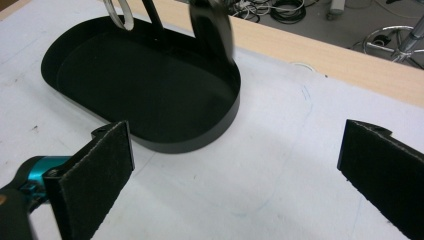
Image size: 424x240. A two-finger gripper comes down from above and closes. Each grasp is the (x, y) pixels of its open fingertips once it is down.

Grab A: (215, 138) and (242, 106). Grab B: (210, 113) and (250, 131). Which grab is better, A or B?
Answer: B

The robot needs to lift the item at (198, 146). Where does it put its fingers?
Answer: [[205, 127], [218, 151]]

